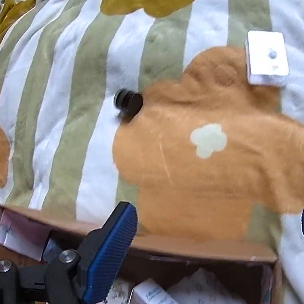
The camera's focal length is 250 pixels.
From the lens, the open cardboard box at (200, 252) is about 174 mm away.
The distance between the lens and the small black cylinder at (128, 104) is 351 mm.
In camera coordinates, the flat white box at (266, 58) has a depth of 275 mm.
